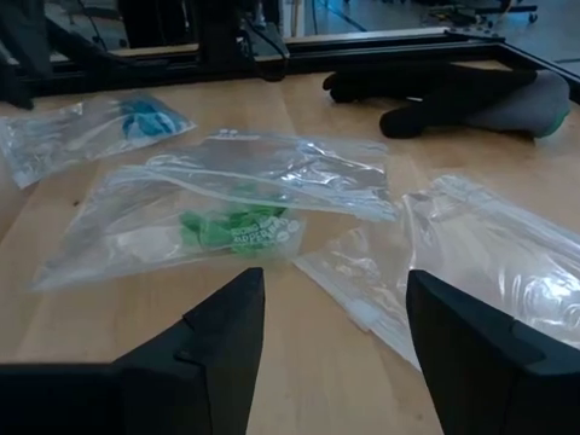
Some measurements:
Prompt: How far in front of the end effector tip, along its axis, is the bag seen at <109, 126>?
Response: About 28.7 centimetres.

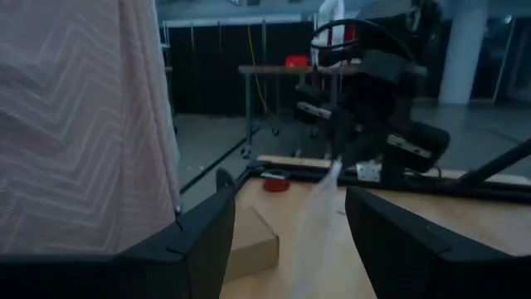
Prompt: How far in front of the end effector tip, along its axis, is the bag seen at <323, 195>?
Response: About 15.1 centimetres.

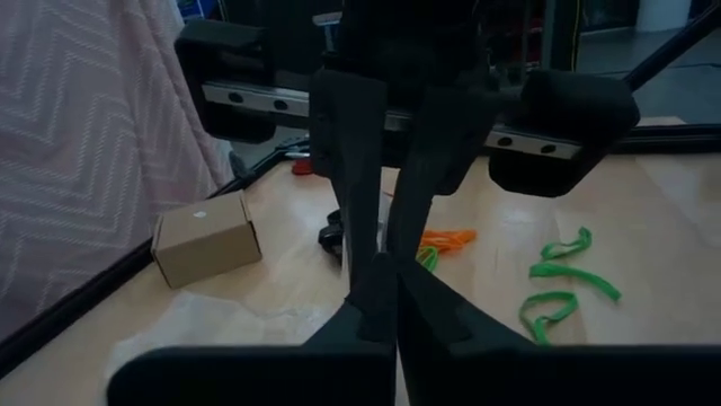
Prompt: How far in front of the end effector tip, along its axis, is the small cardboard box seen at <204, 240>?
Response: About 25.7 centimetres.

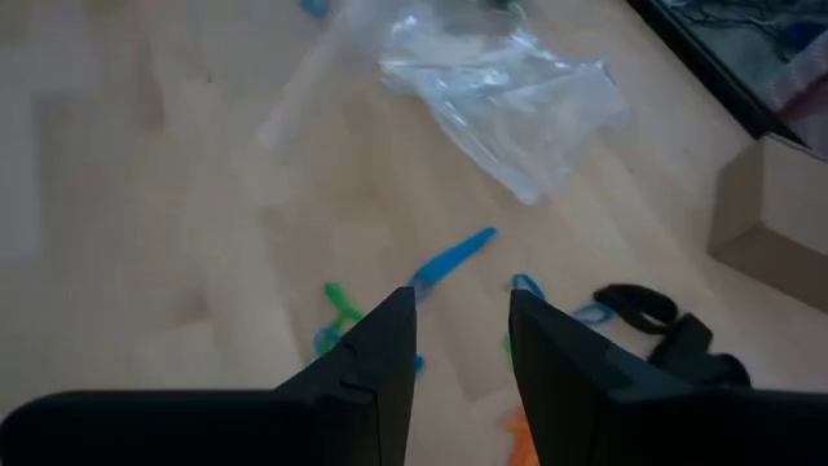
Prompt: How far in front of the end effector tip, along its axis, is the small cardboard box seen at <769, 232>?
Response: About 18.7 centimetres.

